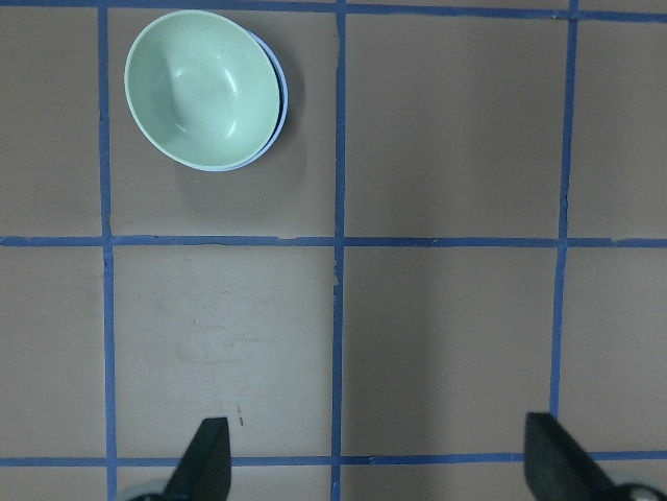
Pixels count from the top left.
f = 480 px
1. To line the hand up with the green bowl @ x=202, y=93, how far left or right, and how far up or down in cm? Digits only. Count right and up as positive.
(-15, 18)
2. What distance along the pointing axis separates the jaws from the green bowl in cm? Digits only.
35
